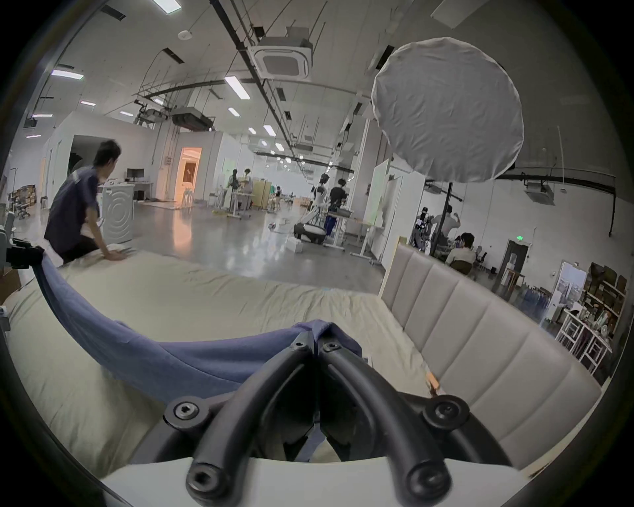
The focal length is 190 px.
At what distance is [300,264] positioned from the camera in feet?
9.042

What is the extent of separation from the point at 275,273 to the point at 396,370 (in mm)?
1917

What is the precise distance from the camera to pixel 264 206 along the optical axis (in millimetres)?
6713

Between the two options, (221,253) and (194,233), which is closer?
(221,253)

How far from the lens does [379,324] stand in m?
0.780

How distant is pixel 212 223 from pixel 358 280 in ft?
11.709

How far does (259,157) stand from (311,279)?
20.674 feet

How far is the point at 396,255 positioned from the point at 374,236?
3321 mm

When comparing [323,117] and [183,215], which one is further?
[323,117]

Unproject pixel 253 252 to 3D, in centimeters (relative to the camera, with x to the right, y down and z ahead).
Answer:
(-101.2, -2.9, 286.7)

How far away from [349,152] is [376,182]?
348.1 centimetres

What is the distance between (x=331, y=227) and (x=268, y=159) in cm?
409.7

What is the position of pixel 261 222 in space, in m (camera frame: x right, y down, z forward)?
(-1.591, -0.874, 5.113)

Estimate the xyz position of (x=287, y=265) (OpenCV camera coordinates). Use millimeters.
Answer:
(-425, 160, 2616)

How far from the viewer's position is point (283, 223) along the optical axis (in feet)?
18.273

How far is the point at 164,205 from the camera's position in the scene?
494.6 centimetres

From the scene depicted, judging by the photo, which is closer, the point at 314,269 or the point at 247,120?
the point at 314,269

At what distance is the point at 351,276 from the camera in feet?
8.924

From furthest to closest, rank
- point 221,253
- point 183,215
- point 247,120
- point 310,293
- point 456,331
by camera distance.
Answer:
point 247,120 → point 183,215 → point 221,253 → point 310,293 → point 456,331

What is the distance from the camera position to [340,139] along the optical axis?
676.0 centimetres

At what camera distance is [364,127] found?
5713 mm

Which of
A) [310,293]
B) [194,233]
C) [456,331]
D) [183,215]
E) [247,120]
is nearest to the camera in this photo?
[456,331]

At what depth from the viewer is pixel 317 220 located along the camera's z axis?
181.82 inches
